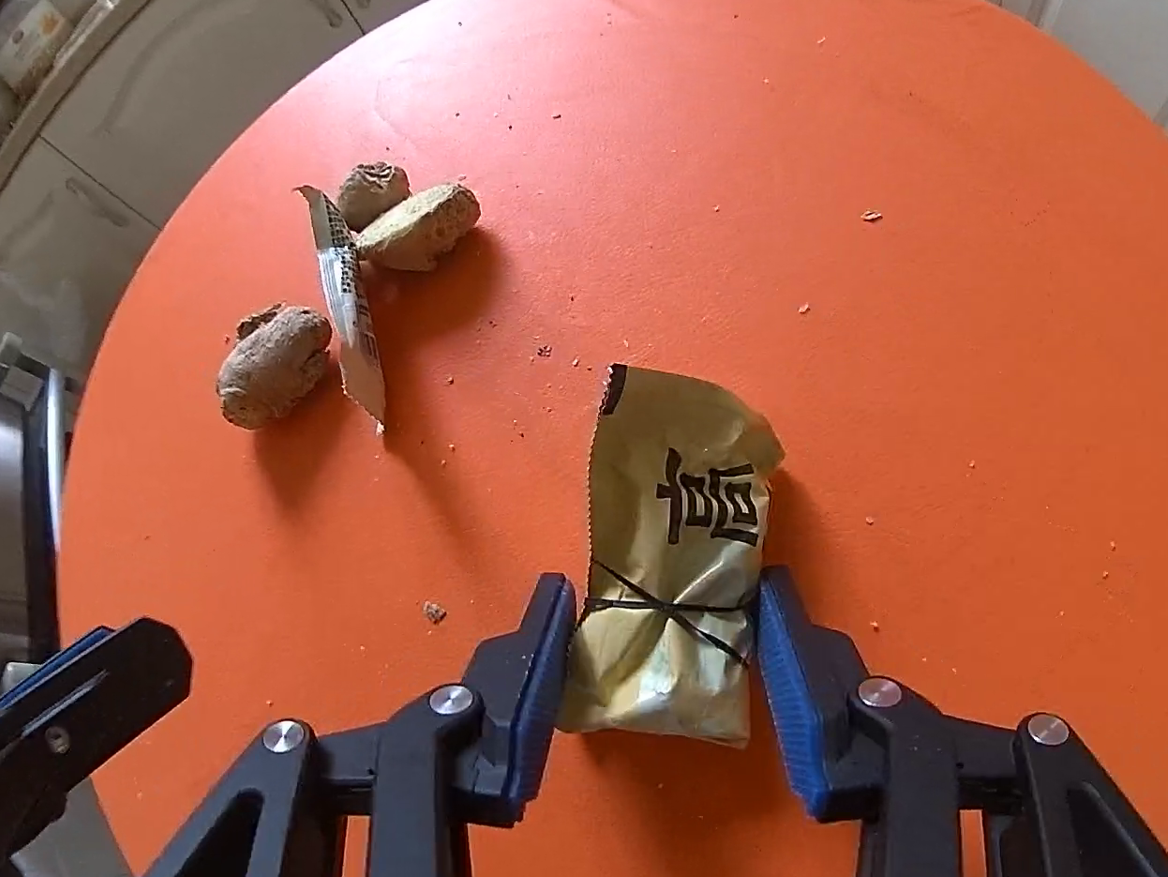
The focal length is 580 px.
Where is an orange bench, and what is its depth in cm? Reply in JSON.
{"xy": [953, 292], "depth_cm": 13.2}
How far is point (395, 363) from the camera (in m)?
0.150
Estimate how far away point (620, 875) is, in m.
0.105
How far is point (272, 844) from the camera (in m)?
0.045
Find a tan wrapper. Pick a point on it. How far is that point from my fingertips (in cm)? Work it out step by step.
Where the fingertips would meet: at (663, 598), depth ~ 12.9 cm
Tan wrapper: at (672, 564), depth ~ 10.2 cm
Forward = object depth - fingertip depth = 10.2 - 12.9 = -2.7 cm
Right of the fingertips ~ 0.1 cm
Down from the fingertips ~ -1.4 cm
Total distance = sqrt(forward**2 + right**2 + down**2) = sqrt((-2.7)**2 + 0.1**2 + (-1.4)**2) = 3.0 cm
